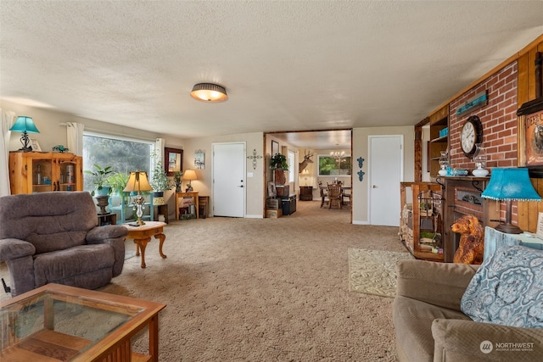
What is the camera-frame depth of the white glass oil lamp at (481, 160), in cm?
256.1
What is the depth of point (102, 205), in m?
4.32
